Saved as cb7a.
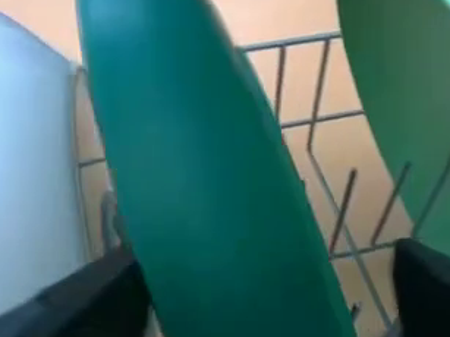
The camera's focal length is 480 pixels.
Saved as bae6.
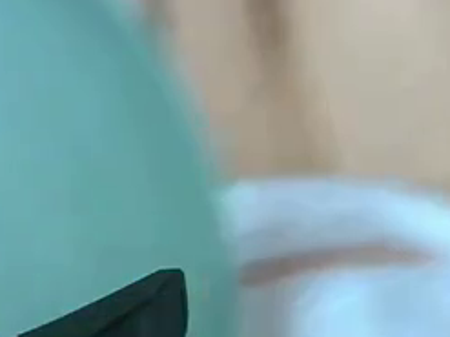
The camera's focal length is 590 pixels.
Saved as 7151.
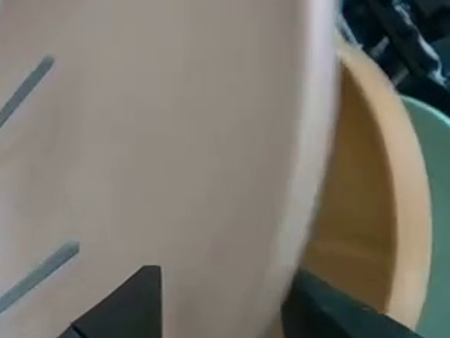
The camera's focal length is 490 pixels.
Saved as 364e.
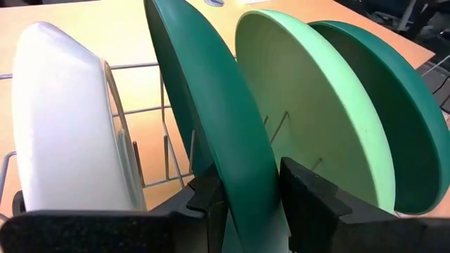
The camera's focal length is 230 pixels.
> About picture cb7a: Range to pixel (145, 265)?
3.1 inches
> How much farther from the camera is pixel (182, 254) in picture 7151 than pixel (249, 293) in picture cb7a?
1.6 inches
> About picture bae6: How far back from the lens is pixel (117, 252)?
6.6 inches
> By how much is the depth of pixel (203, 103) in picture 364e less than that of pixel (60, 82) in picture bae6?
3.8 inches
